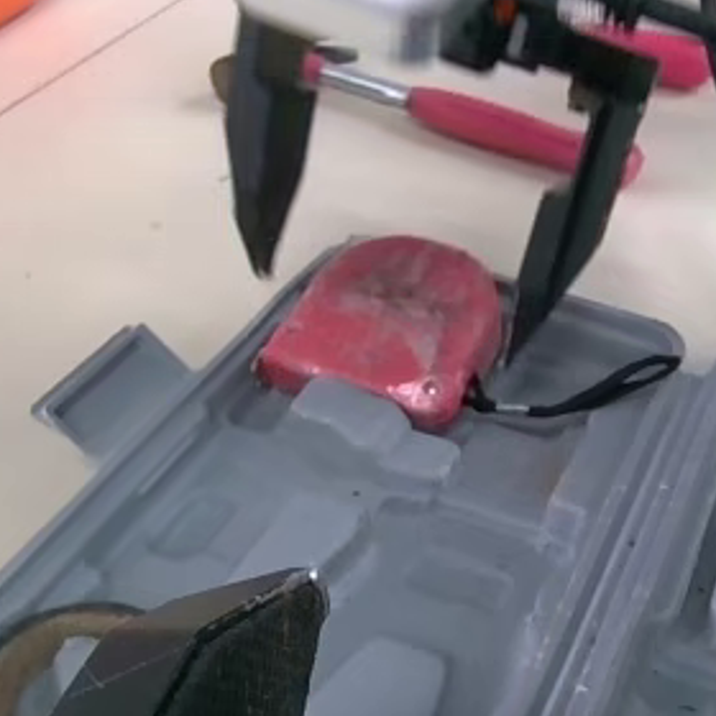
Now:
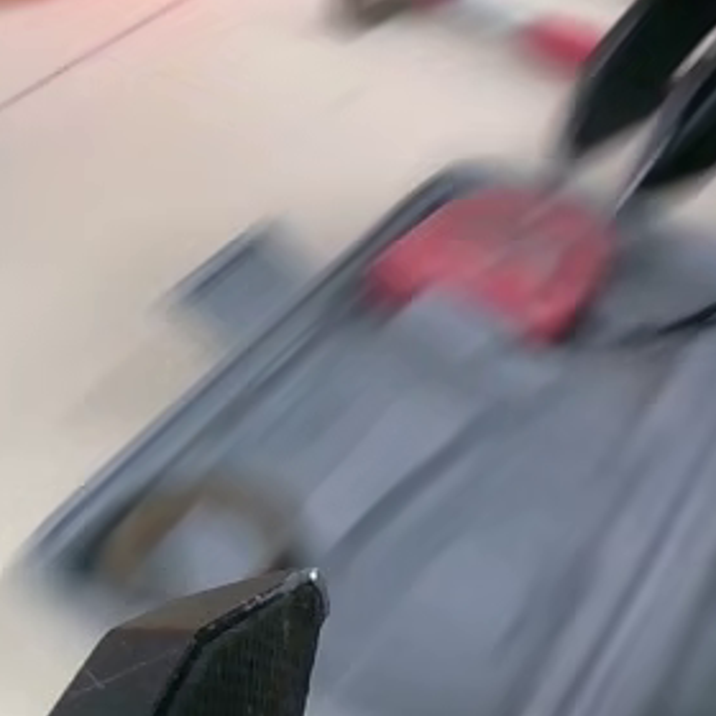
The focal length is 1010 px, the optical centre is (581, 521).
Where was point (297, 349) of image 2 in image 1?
[180, 454]
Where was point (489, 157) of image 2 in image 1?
[374, 234]
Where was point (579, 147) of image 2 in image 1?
moved
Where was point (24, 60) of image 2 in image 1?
out of view
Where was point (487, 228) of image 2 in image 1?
[374, 312]
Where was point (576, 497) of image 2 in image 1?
[481, 591]
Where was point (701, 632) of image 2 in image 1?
out of view
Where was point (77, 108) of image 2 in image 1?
out of view
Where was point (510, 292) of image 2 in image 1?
[401, 379]
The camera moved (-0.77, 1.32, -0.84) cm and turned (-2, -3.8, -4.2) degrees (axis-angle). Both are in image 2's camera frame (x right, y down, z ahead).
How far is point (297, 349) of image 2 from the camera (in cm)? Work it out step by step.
Same point in image 1: (180, 454)
Lens distortion: small
Without the rotation = (180, 454) rotated by (2, 3.8, 4.2) degrees = (261, 394)
Disparity in y = 394 - 349 = 45 px
Pixels from centre = 394 - 521 = -127 px
Depth = (focal length × move down - pixels from centre × move ahead) / disparity = (1010 × 1.32 - (-127) × (-0.84)) / 45 = (1333.2 - 106.68) / 45 = 1226.52 / 45 = 27.3 cm
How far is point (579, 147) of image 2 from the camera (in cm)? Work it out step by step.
Same point in image 1: it moved, so can't triangulate
Estimated depth ≈ 29.7 cm
